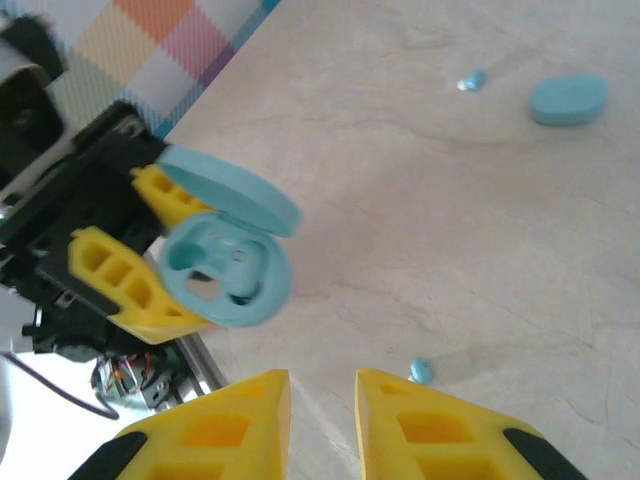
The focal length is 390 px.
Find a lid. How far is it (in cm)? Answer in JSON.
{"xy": [227, 187], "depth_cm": 13.3}
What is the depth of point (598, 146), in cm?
34.9
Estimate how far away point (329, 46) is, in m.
0.550
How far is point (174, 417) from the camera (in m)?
0.068
